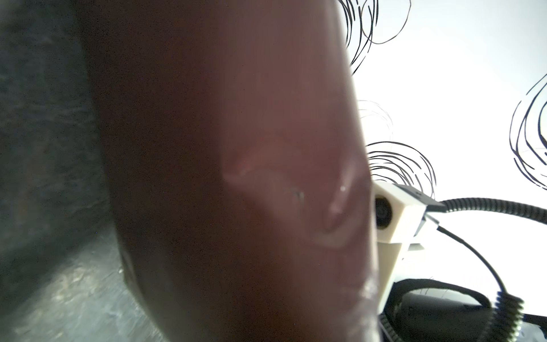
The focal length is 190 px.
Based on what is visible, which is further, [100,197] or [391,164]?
[391,164]

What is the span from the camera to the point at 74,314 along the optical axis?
76 mm

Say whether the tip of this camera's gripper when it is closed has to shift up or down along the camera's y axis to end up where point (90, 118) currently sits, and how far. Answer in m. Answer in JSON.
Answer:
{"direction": "up", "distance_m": 0.071}

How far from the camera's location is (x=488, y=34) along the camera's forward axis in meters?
0.461

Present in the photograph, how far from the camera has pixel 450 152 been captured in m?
0.541

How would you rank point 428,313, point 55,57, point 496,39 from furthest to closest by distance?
point 496,39
point 428,313
point 55,57

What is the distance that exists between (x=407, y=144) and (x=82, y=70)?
2.241 feet

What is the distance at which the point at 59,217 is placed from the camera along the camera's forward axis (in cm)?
7.0

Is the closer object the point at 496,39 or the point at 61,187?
the point at 61,187

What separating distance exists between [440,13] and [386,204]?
630 mm

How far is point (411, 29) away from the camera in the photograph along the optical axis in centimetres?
49.6

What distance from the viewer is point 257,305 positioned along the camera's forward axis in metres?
0.060

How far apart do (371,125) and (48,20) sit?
64.2 cm

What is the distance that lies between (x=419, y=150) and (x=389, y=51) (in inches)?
10.89

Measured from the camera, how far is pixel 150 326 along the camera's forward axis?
111mm

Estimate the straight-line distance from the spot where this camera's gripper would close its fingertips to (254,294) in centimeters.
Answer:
3.8

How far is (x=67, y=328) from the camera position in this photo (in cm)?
7.4

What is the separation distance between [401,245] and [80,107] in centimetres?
17.4

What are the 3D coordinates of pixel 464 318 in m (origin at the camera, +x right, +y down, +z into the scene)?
(0.144, 0.101, 0.142)

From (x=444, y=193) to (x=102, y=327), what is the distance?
766 mm

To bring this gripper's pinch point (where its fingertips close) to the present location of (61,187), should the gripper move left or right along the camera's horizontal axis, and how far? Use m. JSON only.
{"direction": "left", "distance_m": 0.077}

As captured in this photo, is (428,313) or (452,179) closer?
(428,313)

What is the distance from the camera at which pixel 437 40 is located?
1.597 feet

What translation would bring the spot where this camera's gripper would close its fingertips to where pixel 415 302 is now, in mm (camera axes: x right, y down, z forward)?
(125, 54, 69)

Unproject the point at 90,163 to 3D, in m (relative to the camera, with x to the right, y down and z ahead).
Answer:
(-0.075, -0.004, 0.079)

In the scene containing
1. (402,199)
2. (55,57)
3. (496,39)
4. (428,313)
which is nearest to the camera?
(55,57)

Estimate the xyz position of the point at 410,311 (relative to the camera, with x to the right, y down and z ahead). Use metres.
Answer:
(0.118, 0.110, 0.161)
